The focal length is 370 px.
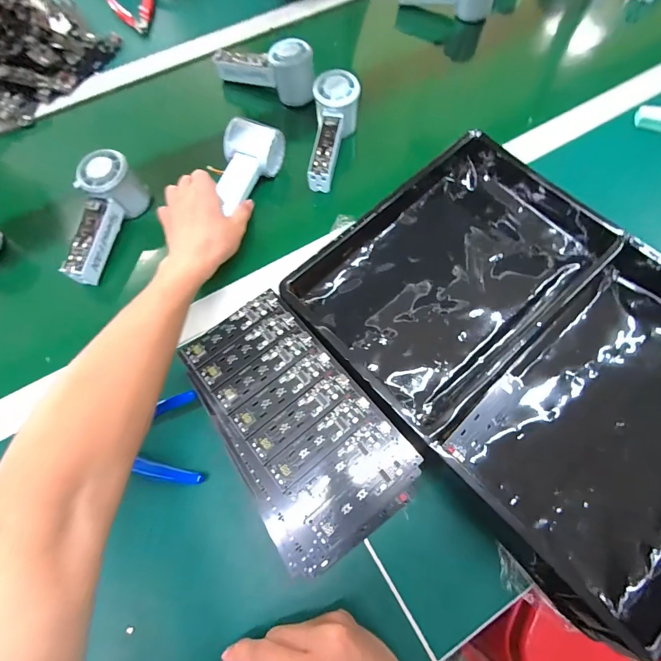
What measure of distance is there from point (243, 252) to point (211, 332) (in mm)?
179

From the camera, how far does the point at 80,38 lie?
2.016 feet

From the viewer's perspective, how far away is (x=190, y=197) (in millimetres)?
376

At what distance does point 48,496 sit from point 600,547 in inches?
14.61

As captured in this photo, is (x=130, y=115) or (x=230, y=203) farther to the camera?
(x=130, y=115)

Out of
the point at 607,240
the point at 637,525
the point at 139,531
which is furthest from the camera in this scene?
the point at 607,240

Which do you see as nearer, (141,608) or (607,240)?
(141,608)

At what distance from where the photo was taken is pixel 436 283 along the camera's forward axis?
0.380 meters

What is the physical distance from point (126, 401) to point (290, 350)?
0.127 metres

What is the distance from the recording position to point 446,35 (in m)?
0.660

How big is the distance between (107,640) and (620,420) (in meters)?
0.442

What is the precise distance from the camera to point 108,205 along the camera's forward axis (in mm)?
423

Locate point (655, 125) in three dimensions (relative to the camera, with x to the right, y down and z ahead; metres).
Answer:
(0.438, -0.276, 0.496)

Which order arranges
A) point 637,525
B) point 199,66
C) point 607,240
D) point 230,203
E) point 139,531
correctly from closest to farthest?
point 637,525
point 139,531
point 607,240
point 230,203
point 199,66

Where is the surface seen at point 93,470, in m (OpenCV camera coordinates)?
(-0.149, 0.088, 0.228)

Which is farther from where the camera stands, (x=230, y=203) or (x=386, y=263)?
(x=230, y=203)

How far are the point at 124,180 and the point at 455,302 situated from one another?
0.399m

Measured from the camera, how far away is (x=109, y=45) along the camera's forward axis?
1.923ft

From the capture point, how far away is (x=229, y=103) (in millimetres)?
581

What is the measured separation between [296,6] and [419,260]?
572 mm

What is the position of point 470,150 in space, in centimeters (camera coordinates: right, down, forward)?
(15.4, -19.9, 40.6)

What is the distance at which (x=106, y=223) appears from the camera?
42.3 cm

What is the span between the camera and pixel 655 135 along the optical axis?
0.499 meters
